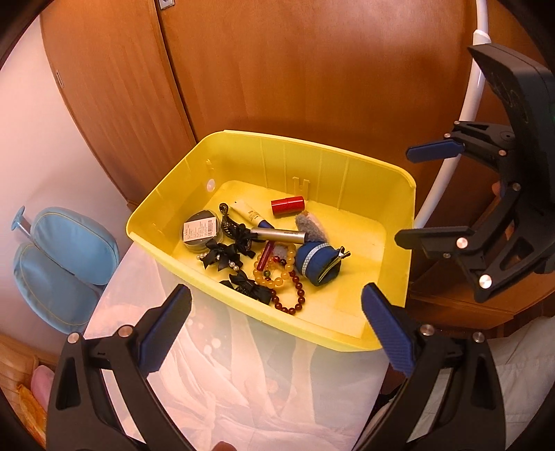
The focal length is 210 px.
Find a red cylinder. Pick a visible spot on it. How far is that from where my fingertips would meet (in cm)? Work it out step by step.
Where the fingertips would meet: at (275, 283), depth: about 13.1 cm
Red cylinder: at (286, 205), depth: about 34.5 cm
Forward = object depth - fingertip depth = 34.5 - 13.1 = 21.4 cm
Right of the fingertips: about 1.8 cm
Down from the fingertips: about -7.0 cm
Total distance = sqrt(forward^2 + right^2 + down^2) = sqrt(21.4^2 + 1.8^2 + (-7.0)^2) = 22.6 cm
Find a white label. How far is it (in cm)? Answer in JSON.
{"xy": [199, 229], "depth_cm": 33.3}
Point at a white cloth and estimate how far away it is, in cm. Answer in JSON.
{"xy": [238, 381], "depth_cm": 22.3}
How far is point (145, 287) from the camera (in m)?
0.309
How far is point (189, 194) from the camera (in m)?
0.342
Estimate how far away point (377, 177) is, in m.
0.273
